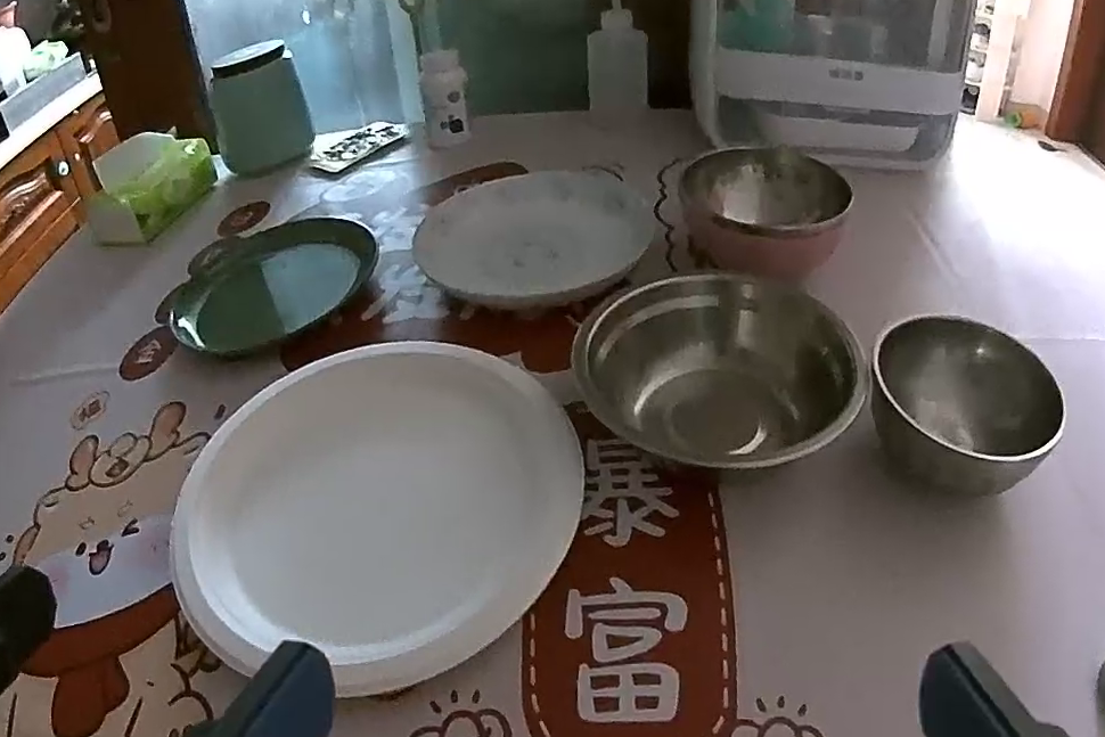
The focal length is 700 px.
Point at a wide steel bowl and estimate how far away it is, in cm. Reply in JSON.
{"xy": [718, 367], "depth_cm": 41.2}
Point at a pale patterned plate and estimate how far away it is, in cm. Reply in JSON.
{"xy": [532, 236], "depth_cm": 51.3}
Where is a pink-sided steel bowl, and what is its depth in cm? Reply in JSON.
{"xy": [766, 207], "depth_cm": 48.2}
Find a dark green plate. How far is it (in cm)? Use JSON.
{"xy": [273, 285], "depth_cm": 49.1}
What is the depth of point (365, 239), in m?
0.50
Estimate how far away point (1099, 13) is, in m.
2.12
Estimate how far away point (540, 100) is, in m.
0.74
